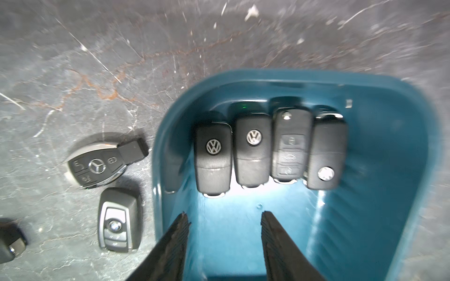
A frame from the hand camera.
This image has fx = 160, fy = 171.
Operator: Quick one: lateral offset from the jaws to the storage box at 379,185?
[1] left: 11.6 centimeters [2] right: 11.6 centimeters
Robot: 2
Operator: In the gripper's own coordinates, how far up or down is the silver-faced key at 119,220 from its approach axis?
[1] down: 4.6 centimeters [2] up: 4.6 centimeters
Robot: 1
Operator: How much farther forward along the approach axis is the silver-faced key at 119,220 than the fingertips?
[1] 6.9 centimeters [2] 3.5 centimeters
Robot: 2
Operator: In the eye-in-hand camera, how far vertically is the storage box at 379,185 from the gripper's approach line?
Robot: Up: 0.3 centimeters
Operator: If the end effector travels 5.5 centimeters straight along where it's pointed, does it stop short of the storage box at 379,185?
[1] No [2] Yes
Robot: 1
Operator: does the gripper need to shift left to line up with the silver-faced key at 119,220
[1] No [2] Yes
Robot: 2
